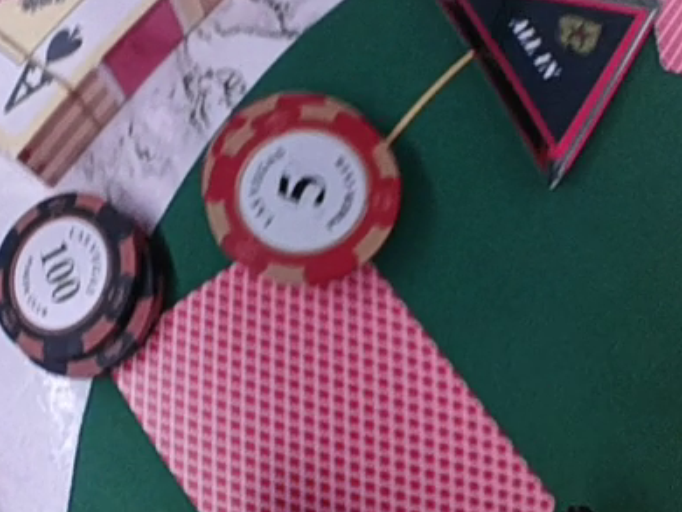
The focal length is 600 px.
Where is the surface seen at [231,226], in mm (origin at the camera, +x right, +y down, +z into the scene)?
(-22, -6, 121)

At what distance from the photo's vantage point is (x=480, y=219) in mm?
137

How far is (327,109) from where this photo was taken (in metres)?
0.13

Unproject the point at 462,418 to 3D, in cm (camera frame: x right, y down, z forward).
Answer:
(2.6, 3.5, 12.6)

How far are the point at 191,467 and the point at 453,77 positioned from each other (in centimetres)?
11.3

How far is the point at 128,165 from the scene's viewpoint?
146 millimetres

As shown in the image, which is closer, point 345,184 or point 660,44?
point 345,184

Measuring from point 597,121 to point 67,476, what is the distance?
0.16m

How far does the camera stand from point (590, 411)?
0.12m

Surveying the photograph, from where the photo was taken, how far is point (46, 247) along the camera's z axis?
129 mm

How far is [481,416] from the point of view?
0.413 feet

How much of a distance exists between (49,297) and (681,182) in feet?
0.52

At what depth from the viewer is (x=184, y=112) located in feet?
0.49

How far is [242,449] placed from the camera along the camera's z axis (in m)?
0.12

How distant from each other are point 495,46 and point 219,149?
73 mm

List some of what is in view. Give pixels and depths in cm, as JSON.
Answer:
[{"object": "single red-backed card", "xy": [336, 449], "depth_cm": 12.5}, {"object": "red-and-white chip", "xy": [301, 187], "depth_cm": 12.2}, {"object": "dark chip", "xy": [74, 283], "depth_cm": 12.6}, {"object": "black-triangle marker", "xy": [555, 48], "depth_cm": 14.3}]

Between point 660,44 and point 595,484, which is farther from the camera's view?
point 660,44
